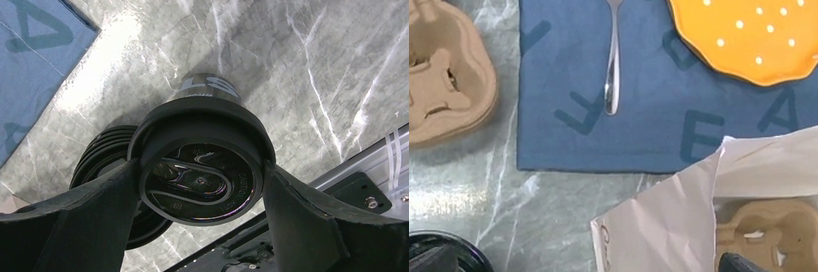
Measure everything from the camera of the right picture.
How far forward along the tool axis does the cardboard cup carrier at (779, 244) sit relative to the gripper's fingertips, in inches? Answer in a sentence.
In the pointing direction, the distance still to close between the jaws and the cardboard cup carrier at (779, 244) is 7.1 inches.
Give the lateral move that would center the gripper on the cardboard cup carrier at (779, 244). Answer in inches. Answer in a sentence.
Seen from the wrist camera, the cardboard cup carrier at (779, 244) is offset from the fingertips by 6.9 inches right.
